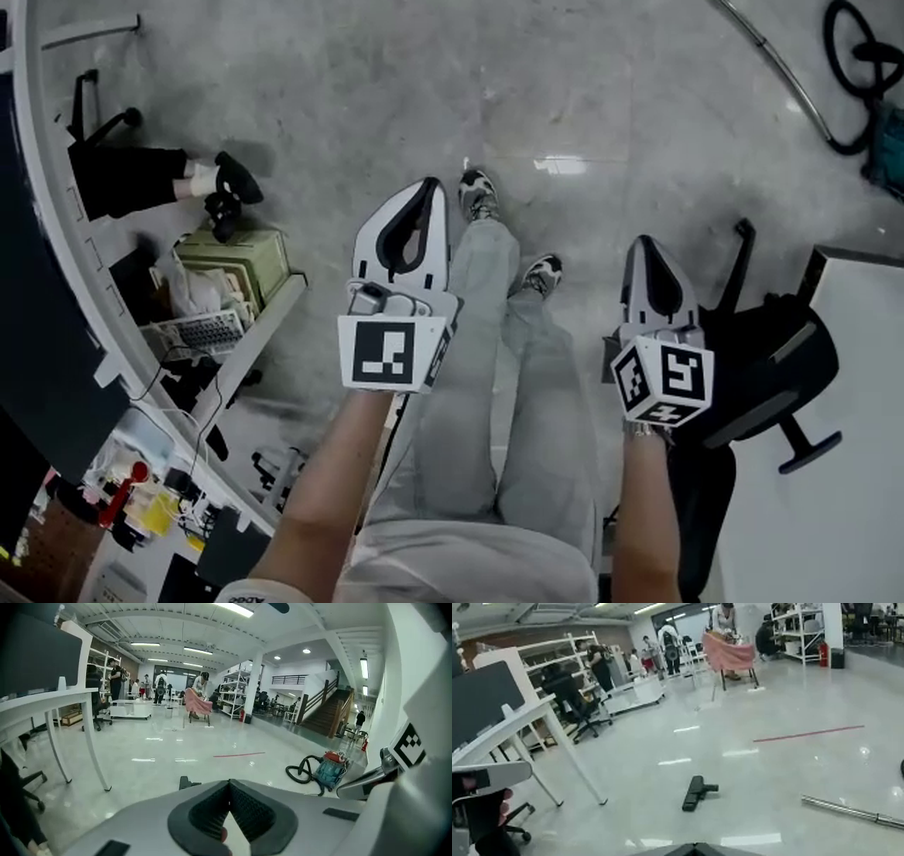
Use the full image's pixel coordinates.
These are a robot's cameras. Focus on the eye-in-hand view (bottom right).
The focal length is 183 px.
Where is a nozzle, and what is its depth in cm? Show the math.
Location: (700, 793)
Opposite edges: (691, 812), (705, 783)
Size in the image = √((705 - 691)² + (812 - 783)²) = 32 px
Physical size ≈ 17.4 cm
Depth = focal length · physical size / size in the image = 183 · 17.4 / 32 = 99.5 cm
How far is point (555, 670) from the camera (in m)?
1.867
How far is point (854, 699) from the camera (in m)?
1.526
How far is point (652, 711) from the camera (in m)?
2.717
